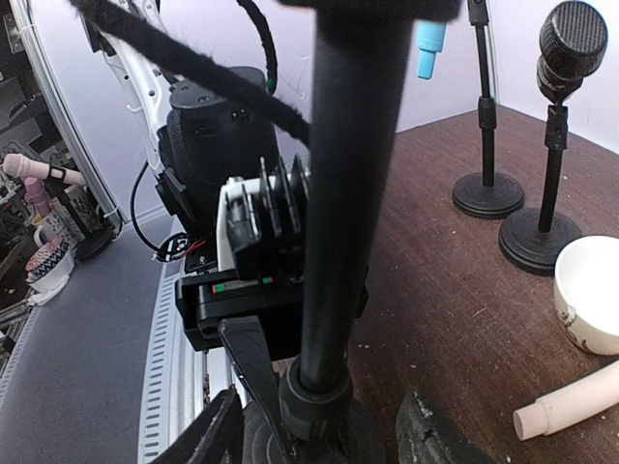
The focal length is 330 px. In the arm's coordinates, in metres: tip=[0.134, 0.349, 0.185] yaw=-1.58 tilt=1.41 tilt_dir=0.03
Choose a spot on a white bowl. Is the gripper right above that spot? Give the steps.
White bowl: pixel (587, 263)
Spot straight below the gripper: (319, 405)
Gap right in the picture ≈ 0.237 m
Gap up in the picture ≈ 0.134 m
Picture right, in the arm's axes = (cos(yaw), sin(yaw)) = (cos(-1.58), sin(-1.58)) = (-0.009, -1.000)
Picture up, in the arm's axes = (-sin(yaw), cos(yaw)) = (1.000, -0.009)
Move = gap right * picture right + gap up * picture up = 0.237 * (-0.009, -1.000) + 0.134 * (1.000, -0.009) = (0.132, -0.238) m
Target = tip + move = (0.134, 0.349) + (0.132, -0.238) = (0.266, 0.111) m
Distance to move = sqrt(0.132^2 + (-0.238)^2) = 0.272 m
Lined up (within 0.02 m)? 0.272 >= 0.02, so no
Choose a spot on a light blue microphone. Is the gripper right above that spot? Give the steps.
Light blue microphone: pixel (430, 33)
Spot straight below the gripper: (319, 405)
Gap right in the picture ≈ 0.153 m
Gap up in the picture ≈ 0.323 m
Picture right, in the arm's axes = (cos(yaw), sin(yaw)) = (cos(-1.58), sin(-1.58)) = (-0.009, -1.000)
Picture up, in the arm's axes = (-sin(yaw), cos(yaw)) = (1.000, -0.009)
Move = gap right * picture right + gap up * picture up = 0.153 * (-0.009, -1.000) + 0.323 * (1.000, -0.009) = (0.322, -0.156) m
Target = tip + move = (0.134, 0.349) + (0.322, -0.156) = (0.456, 0.193) m
Distance to move = sqrt(0.322^2 + (-0.156)^2) = 0.358 m
Lined up (within 0.02 m)? 0.358 >= 0.02, so no
